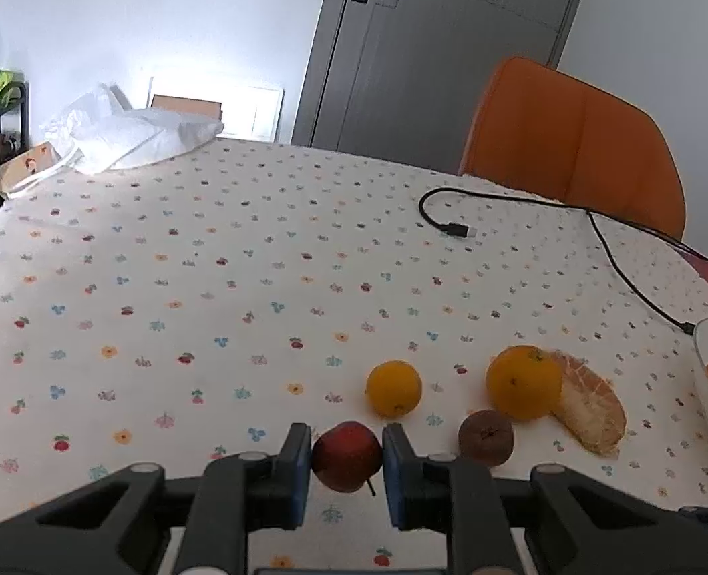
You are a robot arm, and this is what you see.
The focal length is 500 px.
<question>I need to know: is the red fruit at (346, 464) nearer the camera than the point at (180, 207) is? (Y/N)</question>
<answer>Y</answer>
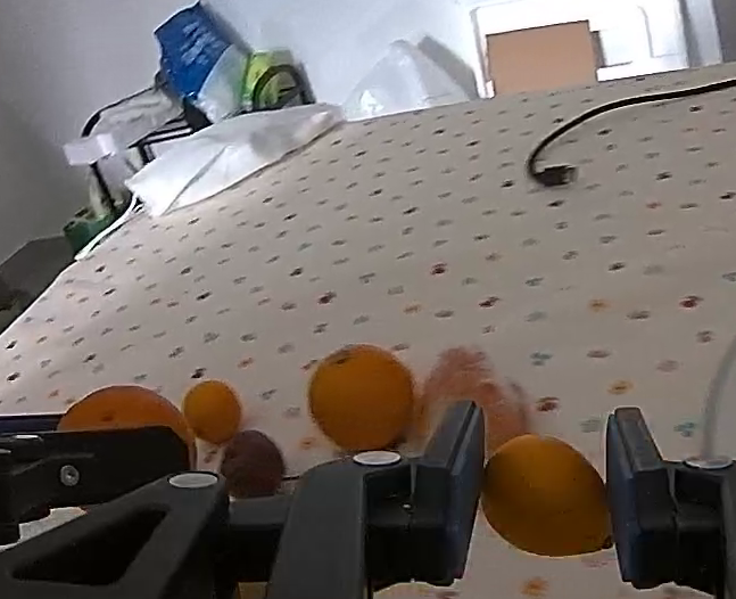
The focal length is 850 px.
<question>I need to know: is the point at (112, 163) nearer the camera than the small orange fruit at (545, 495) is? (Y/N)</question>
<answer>N</answer>
